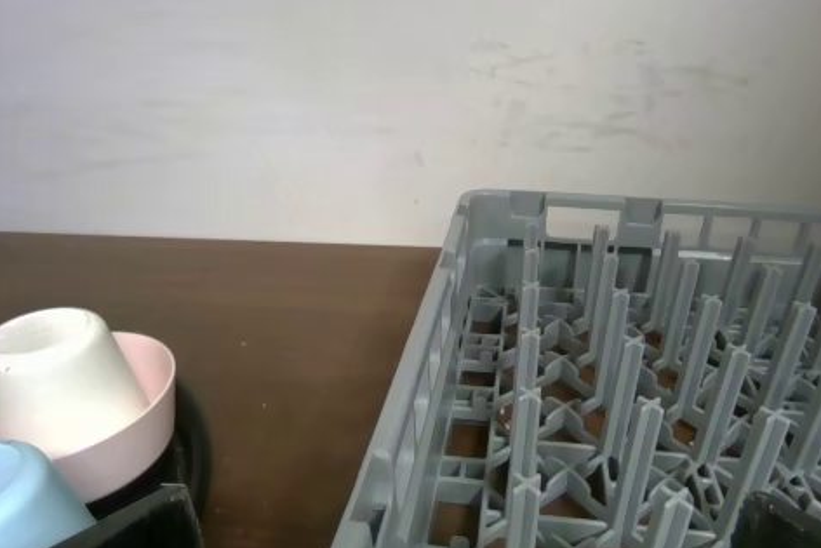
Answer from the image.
From the jaws, how far left or right is the small white cup at [65, 397] (mm)? Just the number. Positive means left.
Answer: 212
By how much should the gripper move forward to bring its tips level with the small white cup at [65, 397] (mm)? Just the number.
Answer: 177
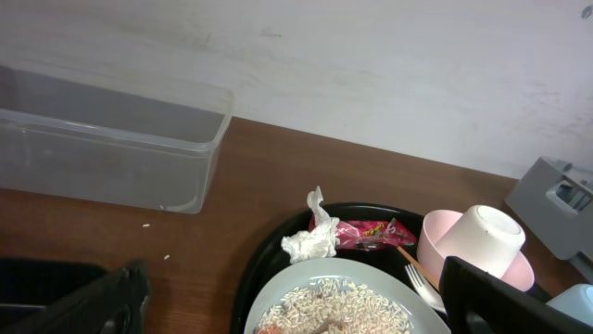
From the jaws, how far left or right is the white tissue (mm)? Just the number. Use signs: + is left.
Answer: -14
By how much should the gripper move forward to bring its tips level with the red snack wrapper (mm)? Just the number.
Answer: 220
